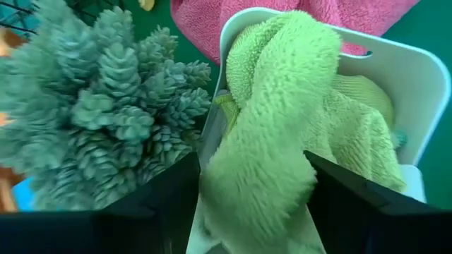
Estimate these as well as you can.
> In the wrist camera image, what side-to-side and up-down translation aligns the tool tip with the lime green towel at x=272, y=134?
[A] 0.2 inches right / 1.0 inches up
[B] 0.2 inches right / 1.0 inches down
[A]
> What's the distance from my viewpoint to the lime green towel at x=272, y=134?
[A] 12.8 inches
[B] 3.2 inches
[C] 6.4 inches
[B]
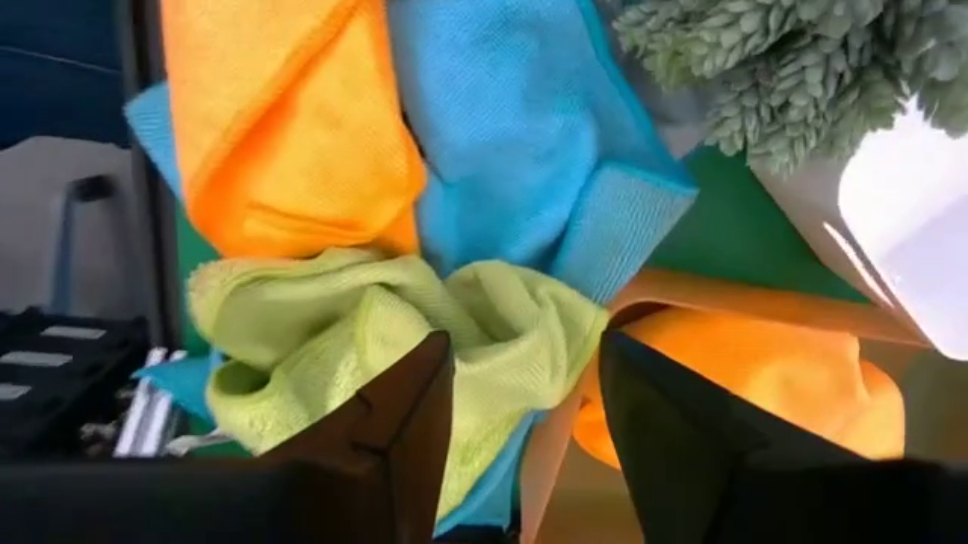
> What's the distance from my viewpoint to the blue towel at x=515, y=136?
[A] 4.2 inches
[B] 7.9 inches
[B]
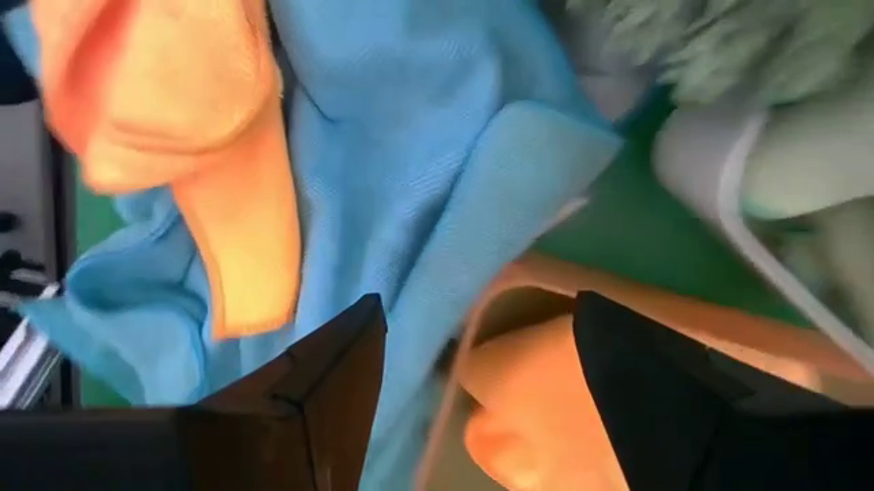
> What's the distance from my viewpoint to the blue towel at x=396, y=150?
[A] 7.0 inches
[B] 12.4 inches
[A]
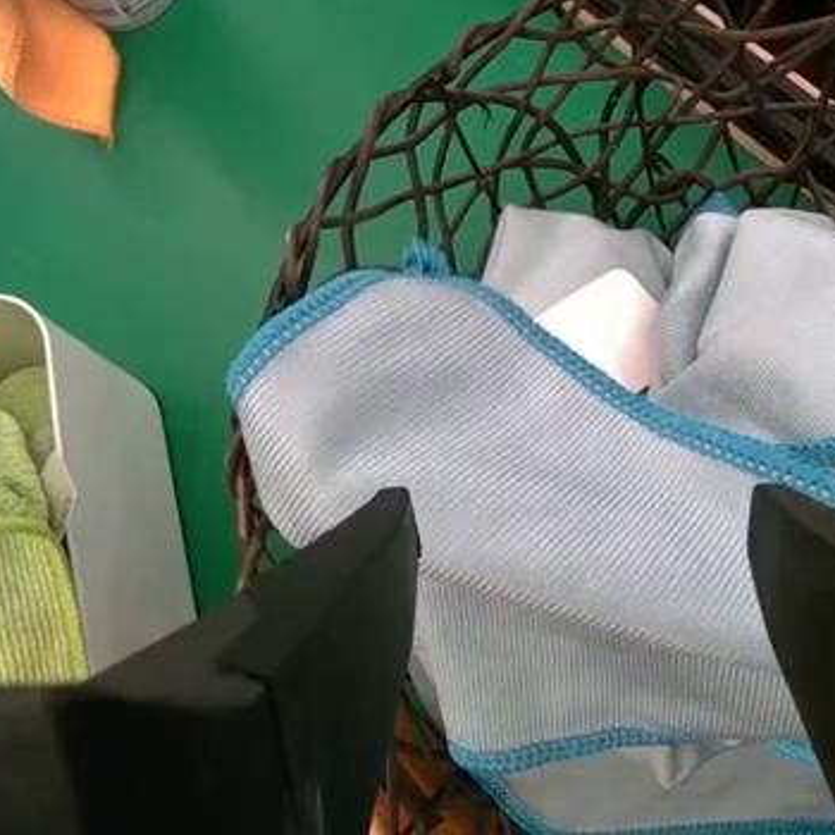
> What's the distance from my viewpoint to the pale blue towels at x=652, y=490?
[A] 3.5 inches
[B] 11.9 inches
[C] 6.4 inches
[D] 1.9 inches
[C]
